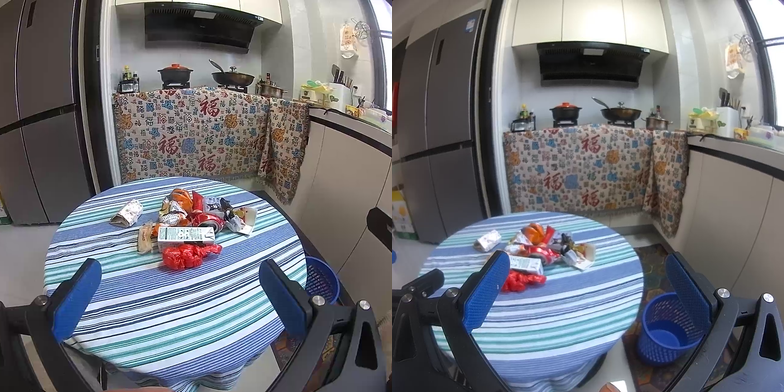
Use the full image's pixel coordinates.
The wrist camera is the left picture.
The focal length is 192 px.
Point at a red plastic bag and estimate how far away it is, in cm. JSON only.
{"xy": [188, 255], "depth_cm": 35.3}
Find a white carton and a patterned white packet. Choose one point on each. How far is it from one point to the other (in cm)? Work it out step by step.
White carton: at (186, 235), depth ≈ 37.8 cm
Patterned white packet: at (127, 213), depth ≈ 46.5 cm
Gap across the image ≈ 14.8 cm
Depth gap = 46.5 - 37.8 = 8.7 cm
Total distance = sqrt(gap across the image^2 + depth gap^2) = sqrt(14.8^2 + 8.7^2) = 17.2 cm
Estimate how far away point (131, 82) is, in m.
0.984
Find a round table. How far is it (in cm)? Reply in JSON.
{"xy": [126, 302], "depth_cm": 29.4}
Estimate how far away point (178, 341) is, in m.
0.237
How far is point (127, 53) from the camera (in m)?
1.160
